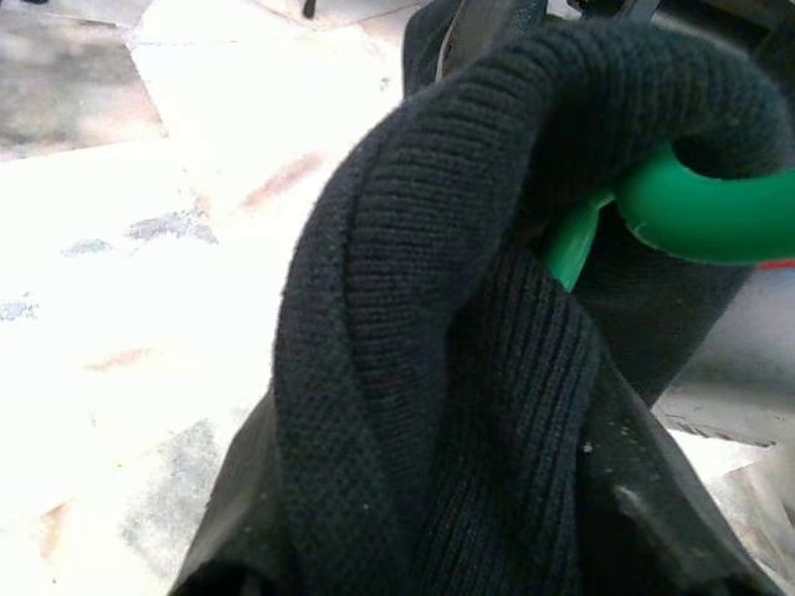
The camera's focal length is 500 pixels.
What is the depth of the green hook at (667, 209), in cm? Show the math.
Actual span ≈ 1.3 cm
Edge pixels: (659, 150), (674, 256)
Span in the image = sqrt((674 - 659)^2 + (256 - 150)^2) = 107 px
Distance = focal length * actual span / span in the image = 500 * 1.3 / 107 = 6.1 cm
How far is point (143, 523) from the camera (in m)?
0.669
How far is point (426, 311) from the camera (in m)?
0.059
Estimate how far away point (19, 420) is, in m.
0.679
